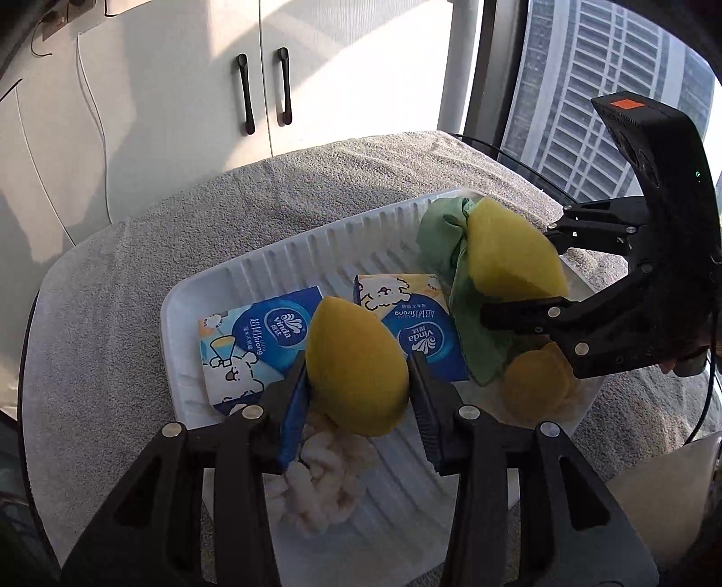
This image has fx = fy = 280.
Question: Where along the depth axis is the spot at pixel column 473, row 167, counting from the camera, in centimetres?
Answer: approximately 33 centimetres

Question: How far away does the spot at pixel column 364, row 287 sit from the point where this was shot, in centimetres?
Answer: approximately 16 centimetres

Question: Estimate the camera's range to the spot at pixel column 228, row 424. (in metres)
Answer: approximately 0.07 metres

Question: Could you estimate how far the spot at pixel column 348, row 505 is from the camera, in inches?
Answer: approximately 4 inches

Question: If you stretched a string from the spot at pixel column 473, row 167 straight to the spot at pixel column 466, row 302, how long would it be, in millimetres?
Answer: approximately 259 millimetres

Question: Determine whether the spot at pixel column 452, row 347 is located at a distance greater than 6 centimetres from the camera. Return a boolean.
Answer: true

